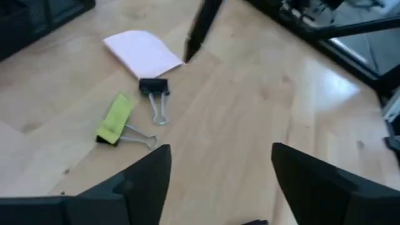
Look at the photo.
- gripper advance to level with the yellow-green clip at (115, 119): 7.6 cm
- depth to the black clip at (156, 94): 23.2 cm
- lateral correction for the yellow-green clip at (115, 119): left
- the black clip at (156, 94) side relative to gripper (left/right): left
